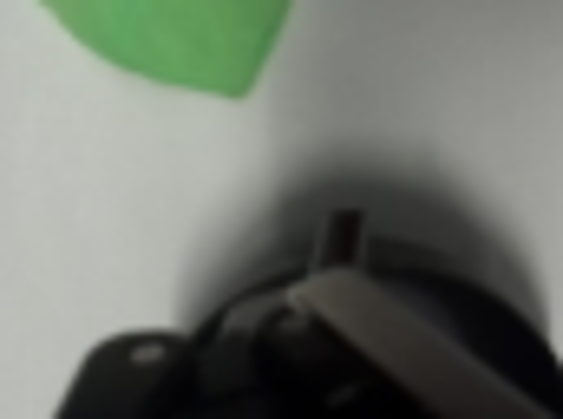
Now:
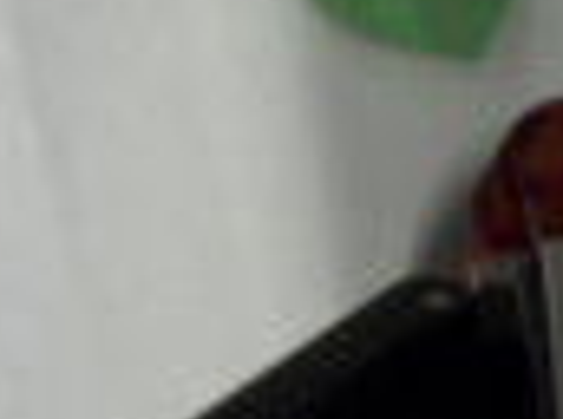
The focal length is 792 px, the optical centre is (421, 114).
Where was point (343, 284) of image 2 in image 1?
[107, 304]
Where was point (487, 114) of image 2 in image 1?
[253, 150]
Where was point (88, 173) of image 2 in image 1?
out of view
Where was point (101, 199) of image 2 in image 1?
out of view
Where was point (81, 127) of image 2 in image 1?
out of view
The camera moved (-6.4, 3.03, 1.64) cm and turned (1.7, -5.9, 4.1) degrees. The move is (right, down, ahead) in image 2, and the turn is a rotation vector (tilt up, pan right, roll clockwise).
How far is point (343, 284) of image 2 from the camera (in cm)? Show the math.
Match in image 1: (107, 304)
Lens distortion: small
With the camera's turn undone = (107, 304) rotated by (-1.7, 5.9, -4.1) degrees = (210, 341)
Disparity in x = 210 − 343 = -133 px
Pixels from centre = 210 − 421 = -211 px
Depth = (focal length × move right − pixels from centre × move ahead) / disparity = (792 × (-6.4) − (-211) × 1.64) / (-133) = (-5068.8 − (-346.04)) / (-133) = -4722.76 / (-133) = 35.5 cm
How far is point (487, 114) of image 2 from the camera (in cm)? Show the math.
Match in image 1: (253, 150)
Lens distortion: small
With the camera's turn undone = (253, 150) rotated by (-1.7, 5.9, -4.1) degrees = (340, 182)
Disparity in x = 340 − 487 = -147 px
Pixels from centre = 340 − 421 = -81 px
Depth = (focal length × move right − pixels from centre × move ahead) / disparity = (792 × (-6.4) − (-81) × 1.64) / (-147) = (-5068.8 − (-132.84)) / (-147) = -4935.96 / (-147) = 33.6 cm
